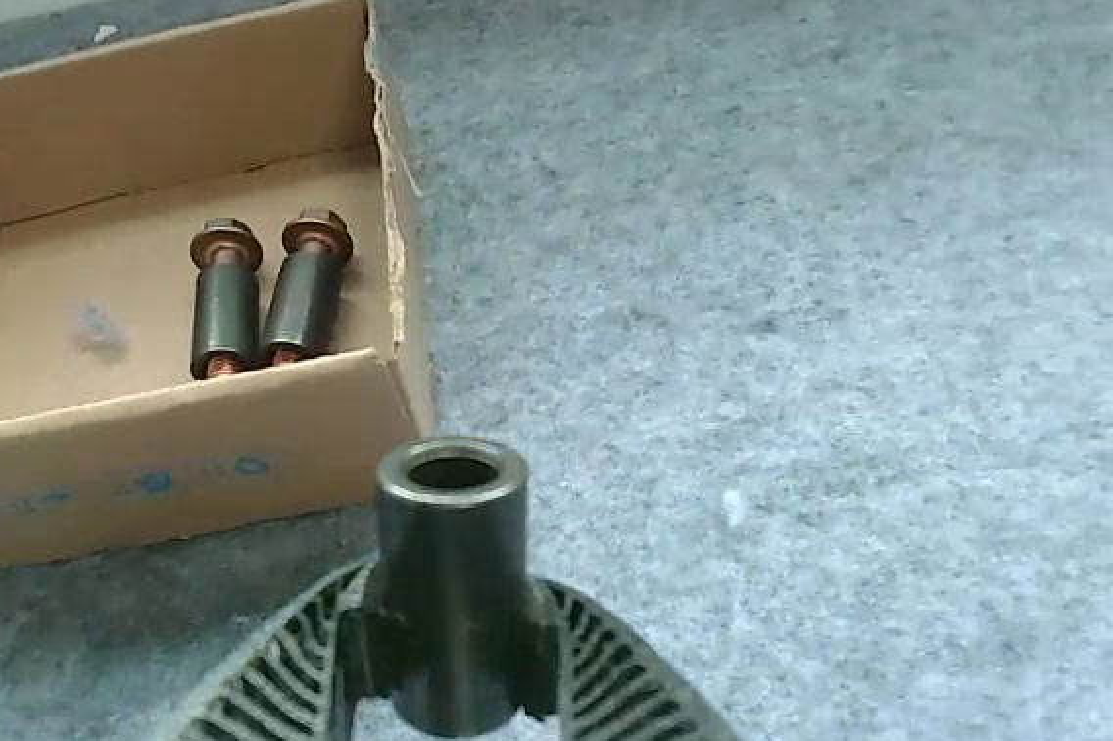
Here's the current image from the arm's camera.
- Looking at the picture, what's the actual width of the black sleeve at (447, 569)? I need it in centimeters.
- around 2.0 cm
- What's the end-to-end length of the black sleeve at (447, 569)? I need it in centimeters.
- around 3.7 cm
